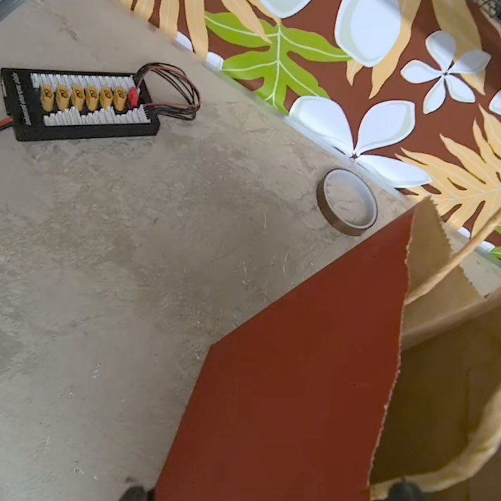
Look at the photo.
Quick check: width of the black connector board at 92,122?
71 mm
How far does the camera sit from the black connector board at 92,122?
448 mm
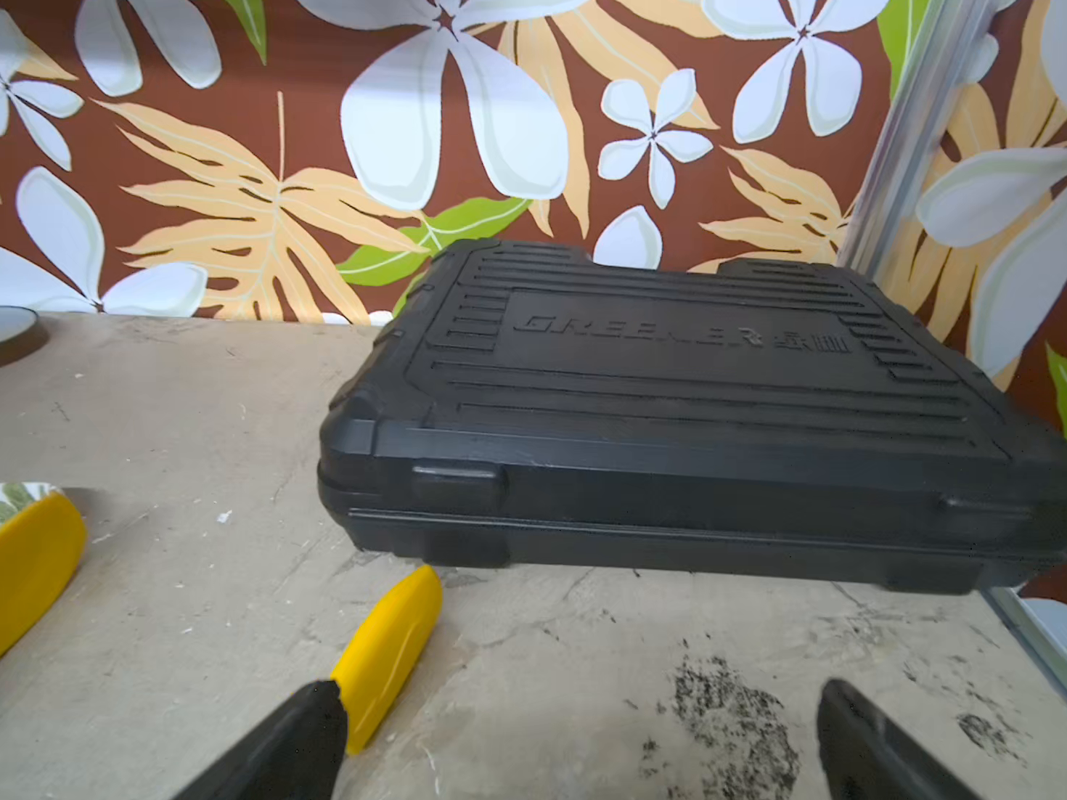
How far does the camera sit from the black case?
234 mm
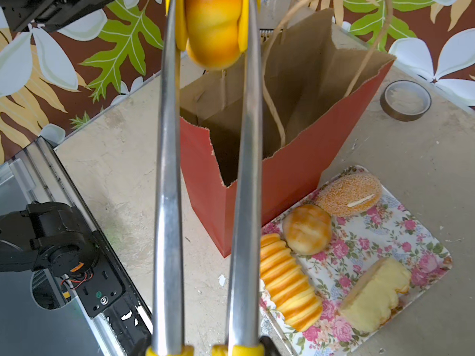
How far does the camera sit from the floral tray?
441 mm
